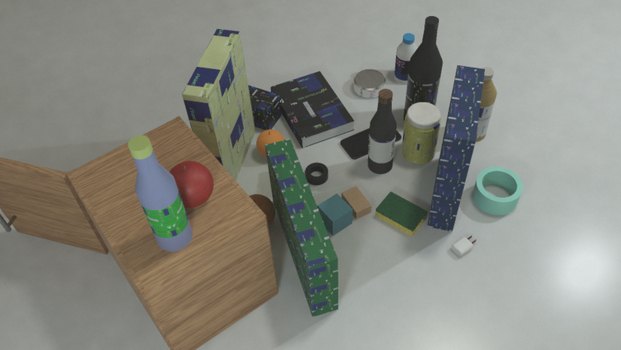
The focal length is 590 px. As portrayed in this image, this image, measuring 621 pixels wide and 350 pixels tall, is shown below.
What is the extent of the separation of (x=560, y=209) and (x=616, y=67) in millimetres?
546

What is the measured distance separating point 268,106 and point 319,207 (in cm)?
32.2

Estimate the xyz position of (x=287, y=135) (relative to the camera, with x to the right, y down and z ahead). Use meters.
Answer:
(-0.059, -0.101, 1.507)

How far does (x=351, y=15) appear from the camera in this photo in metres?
1.817

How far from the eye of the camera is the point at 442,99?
1.567 m

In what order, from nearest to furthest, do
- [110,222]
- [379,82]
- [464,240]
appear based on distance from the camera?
[110,222] < [464,240] < [379,82]

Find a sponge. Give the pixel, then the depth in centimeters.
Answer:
(401, 213), 130.5 centimeters

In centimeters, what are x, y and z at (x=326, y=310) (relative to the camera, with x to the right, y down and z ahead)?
(3.1, 27.0, 118.2)

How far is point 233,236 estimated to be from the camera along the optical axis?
3.260ft

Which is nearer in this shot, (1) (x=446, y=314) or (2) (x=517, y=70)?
(1) (x=446, y=314)

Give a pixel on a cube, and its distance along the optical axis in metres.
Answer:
(335, 213), 1.277 metres

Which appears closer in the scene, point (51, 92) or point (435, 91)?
point (435, 91)

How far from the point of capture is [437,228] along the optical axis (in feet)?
4.286

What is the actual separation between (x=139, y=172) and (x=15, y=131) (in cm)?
88.5

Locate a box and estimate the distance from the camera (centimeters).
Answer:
[456,147], 110.1 centimeters

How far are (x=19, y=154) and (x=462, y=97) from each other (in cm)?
109.1

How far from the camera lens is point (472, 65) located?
5.408 ft

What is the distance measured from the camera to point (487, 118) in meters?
1.411

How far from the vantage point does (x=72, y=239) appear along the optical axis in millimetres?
1288

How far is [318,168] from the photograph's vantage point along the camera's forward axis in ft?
4.648

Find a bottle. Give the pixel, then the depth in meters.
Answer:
(404, 58), 1.542 meters
